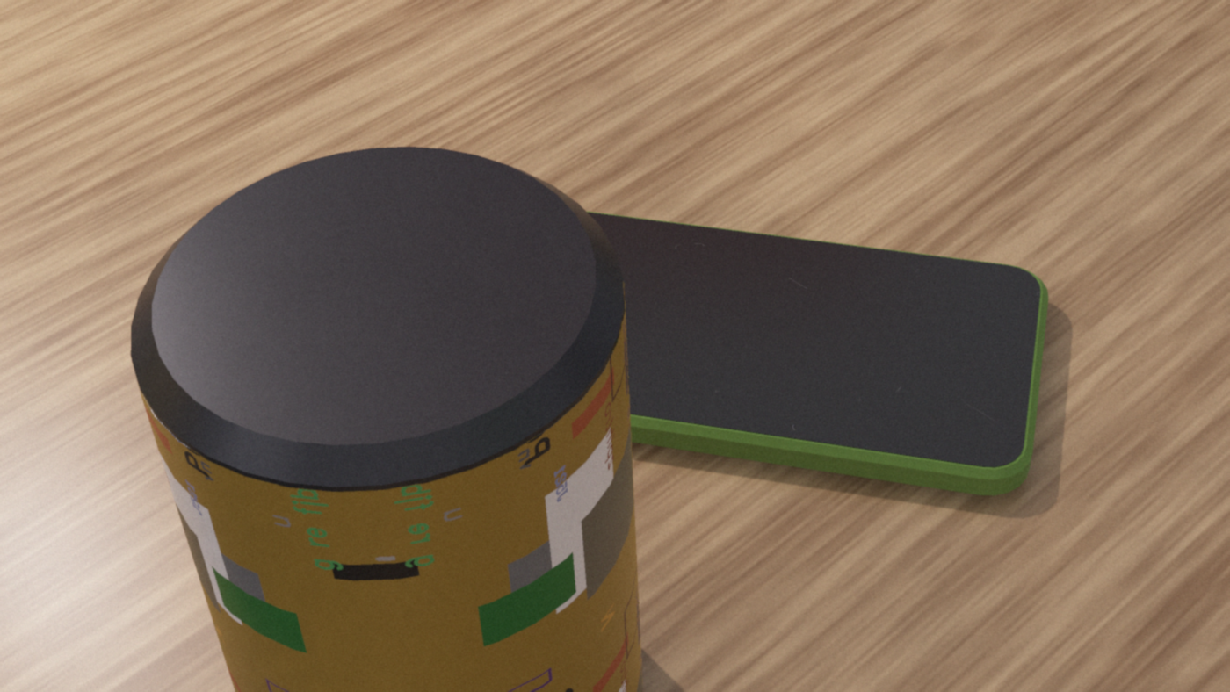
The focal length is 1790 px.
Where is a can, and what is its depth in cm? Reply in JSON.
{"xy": [401, 428], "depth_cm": 24.4}
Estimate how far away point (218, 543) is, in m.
0.264
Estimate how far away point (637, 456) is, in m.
0.387
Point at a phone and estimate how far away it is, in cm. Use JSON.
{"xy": [831, 354], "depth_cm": 39.6}
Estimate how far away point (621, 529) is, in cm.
28.7
